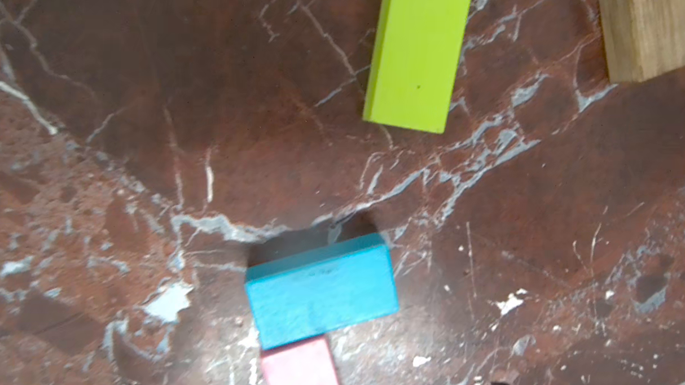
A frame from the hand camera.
the blue block at (x=328, y=288) end-to-end length:
5.9 cm
depth of the blue block at (x=328, y=288):
15.5 cm
